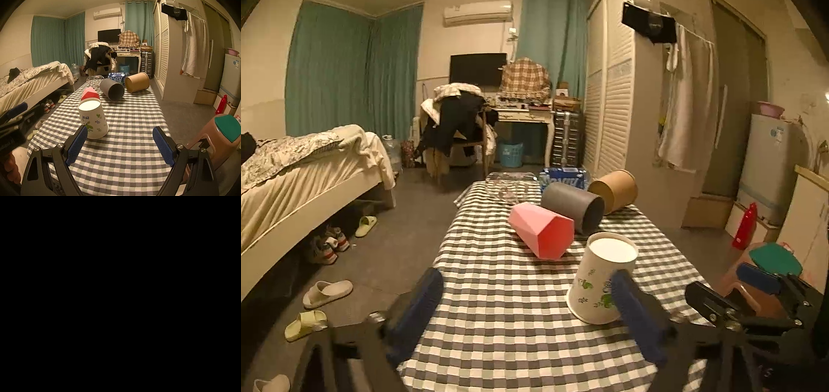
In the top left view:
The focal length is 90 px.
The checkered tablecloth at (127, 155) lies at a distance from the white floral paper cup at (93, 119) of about ten centimetres.
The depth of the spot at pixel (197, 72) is ninety-five centimetres.
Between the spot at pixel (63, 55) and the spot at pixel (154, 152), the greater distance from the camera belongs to the spot at pixel (63, 55).
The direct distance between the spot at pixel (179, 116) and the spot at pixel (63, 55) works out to three hundred ninety-six centimetres.
